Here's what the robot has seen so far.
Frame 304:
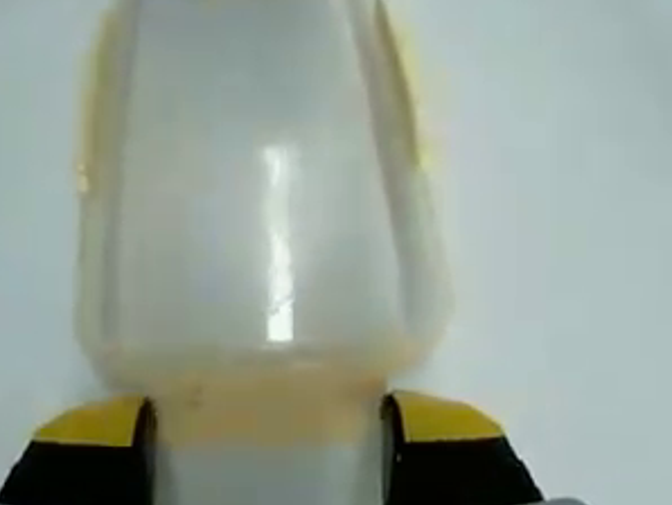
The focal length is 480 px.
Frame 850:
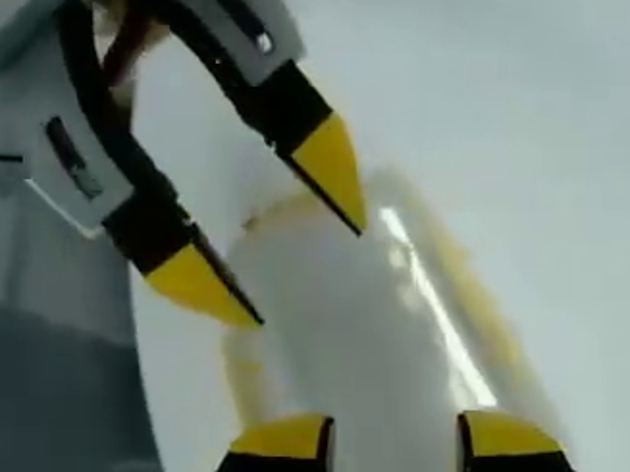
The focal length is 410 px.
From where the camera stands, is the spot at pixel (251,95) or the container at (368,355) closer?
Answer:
the spot at pixel (251,95)
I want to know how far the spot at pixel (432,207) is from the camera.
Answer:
approximately 25.7 cm
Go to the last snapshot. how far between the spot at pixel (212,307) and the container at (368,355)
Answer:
approximately 12.0 cm
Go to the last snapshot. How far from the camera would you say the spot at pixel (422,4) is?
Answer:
approximately 36.9 cm
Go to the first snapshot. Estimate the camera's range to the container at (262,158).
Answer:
approximately 15.6 cm
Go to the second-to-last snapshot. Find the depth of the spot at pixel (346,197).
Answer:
approximately 15.7 cm
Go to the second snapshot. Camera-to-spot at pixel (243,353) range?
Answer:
approximately 26.2 cm
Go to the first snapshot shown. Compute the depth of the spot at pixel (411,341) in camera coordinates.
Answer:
approximately 14.7 cm
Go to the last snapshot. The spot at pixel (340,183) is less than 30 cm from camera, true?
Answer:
yes
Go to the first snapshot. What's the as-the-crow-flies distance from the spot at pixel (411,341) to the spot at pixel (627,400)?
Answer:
approximately 9.4 cm
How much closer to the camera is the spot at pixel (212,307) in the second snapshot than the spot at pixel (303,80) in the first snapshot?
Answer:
3.0 cm
